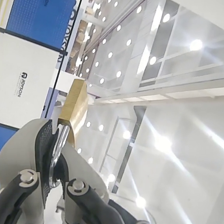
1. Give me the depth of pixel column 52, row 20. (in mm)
roughly 3147 millimetres
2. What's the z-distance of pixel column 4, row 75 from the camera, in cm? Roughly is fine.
roughly 291 centimetres
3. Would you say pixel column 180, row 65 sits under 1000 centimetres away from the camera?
yes
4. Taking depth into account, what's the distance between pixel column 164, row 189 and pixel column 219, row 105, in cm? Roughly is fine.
roughly 372 centimetres
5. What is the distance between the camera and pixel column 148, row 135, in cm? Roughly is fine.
roughly 934 centimetres
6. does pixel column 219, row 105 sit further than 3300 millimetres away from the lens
yes
